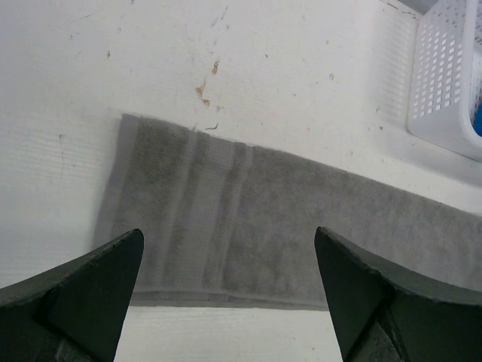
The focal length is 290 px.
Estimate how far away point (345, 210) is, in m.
0.390
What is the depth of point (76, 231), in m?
0.262
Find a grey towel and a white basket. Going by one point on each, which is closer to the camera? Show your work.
Grey towel: at (228, 213), depth ≈ 32.2 cm
White basket: at (447, 60), depth ≈ 37.5 cm
Comparison: 32.2 < 37.5
Answer: grey towel
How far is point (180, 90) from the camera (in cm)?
30.5
